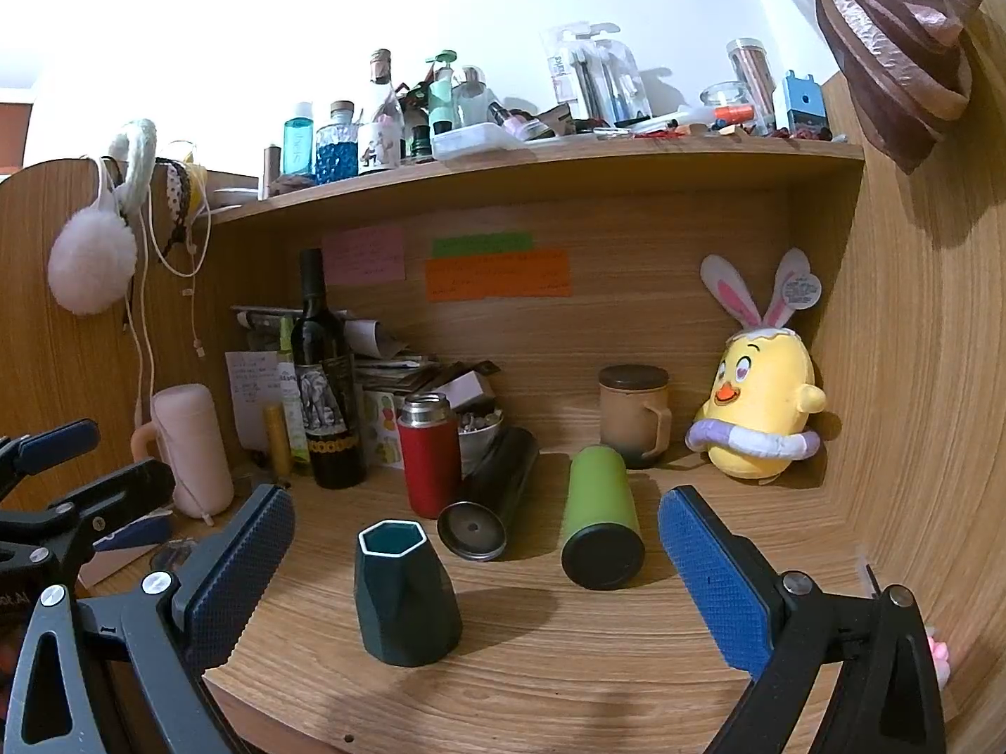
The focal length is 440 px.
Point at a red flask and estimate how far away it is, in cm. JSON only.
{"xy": [425, 423], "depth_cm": 42.0}
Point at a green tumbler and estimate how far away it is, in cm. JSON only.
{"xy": [601, 544], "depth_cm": 29.7}
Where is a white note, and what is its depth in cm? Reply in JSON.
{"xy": [254, 375], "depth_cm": 55.4}
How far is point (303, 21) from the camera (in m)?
0.596
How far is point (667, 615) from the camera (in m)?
0.264
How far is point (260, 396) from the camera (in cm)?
55.9
